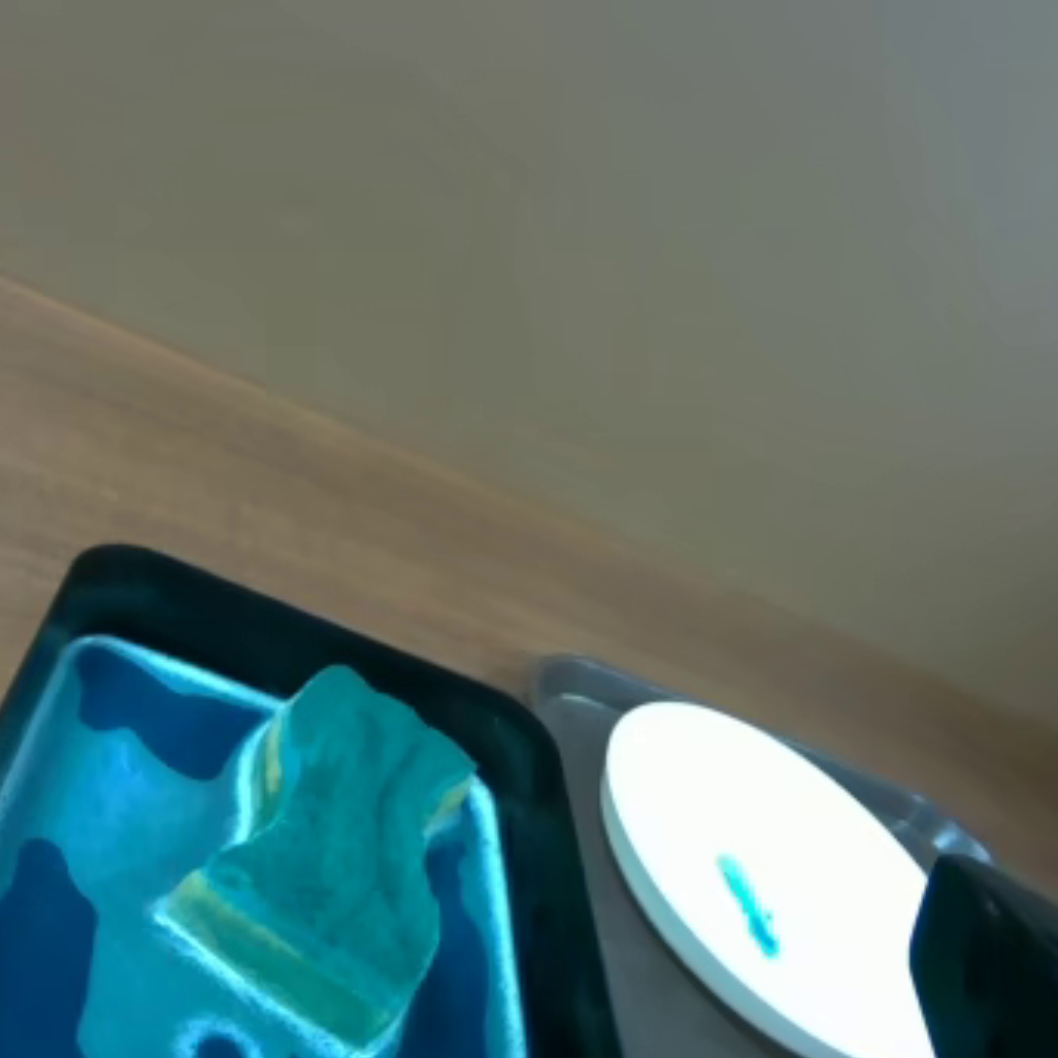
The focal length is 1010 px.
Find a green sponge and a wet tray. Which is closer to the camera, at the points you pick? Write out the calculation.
Green sponge: pixel (307, 901), depth ≈ 28.4 cm
Wet tray: pixel (88, 1019), depth ≈ 24.6 cm
Compare the depths: 24.6 < 28.4
Answer: wet tray
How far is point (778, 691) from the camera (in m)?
0.614
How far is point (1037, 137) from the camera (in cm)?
56.6
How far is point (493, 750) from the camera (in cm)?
37.4
